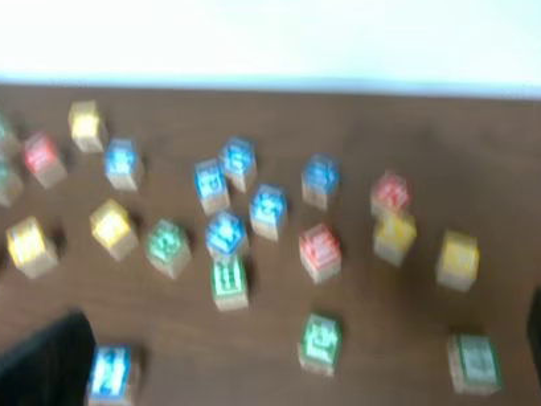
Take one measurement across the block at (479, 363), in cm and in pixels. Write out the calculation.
Real size ≈ 3.9 cm
Endpoints: (450, 368), (498, 360)
Size in the image = √((498 − 450)² + (368 − 360)²) = 49 px
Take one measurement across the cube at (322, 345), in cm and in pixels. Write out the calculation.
Real size ≈ 3.3 cm
Endpoints: (301, 339), (339, 350)
Size in the image = √((339 − 301)² + (350 − 339)²) = 40 px
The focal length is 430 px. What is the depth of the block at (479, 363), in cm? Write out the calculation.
Depth = focal length × real size / size in the image = 430 × 3.9 / 49 = 34.2 cm
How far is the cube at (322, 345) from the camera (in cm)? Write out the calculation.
Depth = focal length × real size / size in the image = 430 × 3.3 / 40 = 35.5 cm
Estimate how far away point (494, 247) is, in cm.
44.3
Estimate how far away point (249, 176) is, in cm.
48.4
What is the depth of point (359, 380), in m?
0.371
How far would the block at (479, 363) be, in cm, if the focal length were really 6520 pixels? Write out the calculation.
Depth = focal length × real size / size in the image = 6520 × 3.9 / 49 = 518.9 cm
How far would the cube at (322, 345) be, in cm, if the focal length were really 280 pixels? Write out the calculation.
Depth = focal length × real size / size in the image = 280 × 3.3 / 40 = 23.1 cm
